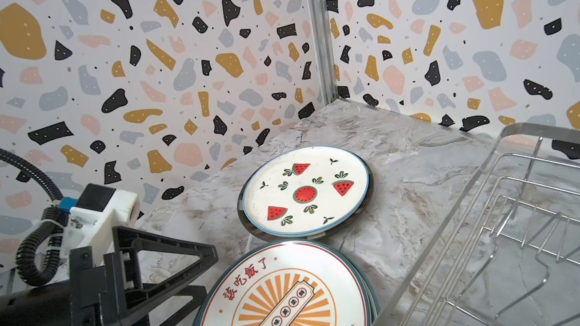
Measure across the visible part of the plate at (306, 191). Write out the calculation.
Actual size ~ 21.5 cm
Opposite edges: (238, 206), (371, 178)
Size in pixels = sqrt((371 - 238)**2 + (206 - 178)**2) = 136 px
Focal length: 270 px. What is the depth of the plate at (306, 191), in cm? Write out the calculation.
Depth = focal length * actual size / size in pixels = 270 * 21.5 / 136 = 42.7 cm
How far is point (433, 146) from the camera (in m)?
0.492
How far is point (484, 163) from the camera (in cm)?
41.0
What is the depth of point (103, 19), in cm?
44.4
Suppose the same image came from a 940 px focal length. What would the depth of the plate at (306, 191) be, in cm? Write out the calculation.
Depth = focal length * actual size / size in pixels = 940 * 21.5 / 136 = 148.6 cm
